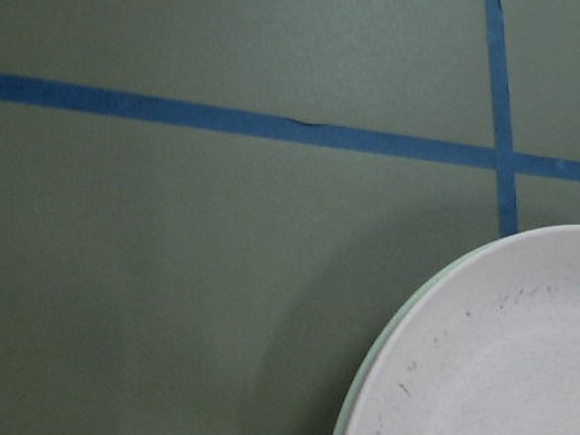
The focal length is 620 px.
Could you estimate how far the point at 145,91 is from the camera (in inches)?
9.40

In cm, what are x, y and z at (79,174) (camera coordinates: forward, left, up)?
(22.4, 7.4, 1.5)

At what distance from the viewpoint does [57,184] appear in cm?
22.1

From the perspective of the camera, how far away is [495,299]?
23.4 centimetres

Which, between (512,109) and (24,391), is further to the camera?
(512,109)

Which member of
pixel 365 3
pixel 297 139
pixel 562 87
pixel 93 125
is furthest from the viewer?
pixel 562 87

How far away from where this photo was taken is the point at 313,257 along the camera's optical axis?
0.241m

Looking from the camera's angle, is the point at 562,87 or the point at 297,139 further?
the point at 562,87

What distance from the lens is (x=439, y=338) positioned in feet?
0.734

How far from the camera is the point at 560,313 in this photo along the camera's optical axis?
0.249 m

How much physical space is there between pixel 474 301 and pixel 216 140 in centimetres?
11.6

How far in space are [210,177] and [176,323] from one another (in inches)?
2.22

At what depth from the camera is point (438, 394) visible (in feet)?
0.744

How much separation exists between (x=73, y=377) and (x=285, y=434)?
7.5 centimetres

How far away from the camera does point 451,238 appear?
0.853 feet

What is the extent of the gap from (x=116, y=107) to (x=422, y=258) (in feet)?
0.437

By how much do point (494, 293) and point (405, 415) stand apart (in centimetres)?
5.8

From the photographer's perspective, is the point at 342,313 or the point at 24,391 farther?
the point at 342,313

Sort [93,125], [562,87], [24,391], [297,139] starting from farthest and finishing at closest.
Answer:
[562,87] → [297,139] → [93,125] → [24,391]

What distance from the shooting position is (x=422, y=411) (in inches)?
8.76

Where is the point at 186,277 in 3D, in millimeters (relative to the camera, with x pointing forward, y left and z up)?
(226, 37, -22)

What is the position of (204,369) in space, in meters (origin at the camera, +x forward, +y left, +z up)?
(0.219, 0.030, -0.054)

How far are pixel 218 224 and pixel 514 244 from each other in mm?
110
